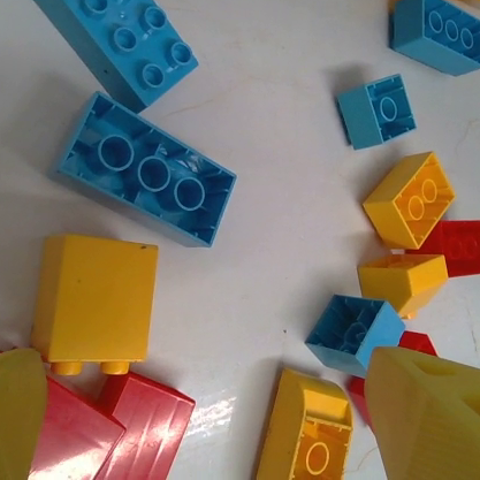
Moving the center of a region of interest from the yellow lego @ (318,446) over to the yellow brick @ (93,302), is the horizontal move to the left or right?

Left

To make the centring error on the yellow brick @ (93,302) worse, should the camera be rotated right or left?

Right

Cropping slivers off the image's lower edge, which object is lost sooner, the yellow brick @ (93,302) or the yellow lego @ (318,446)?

The yellow lego

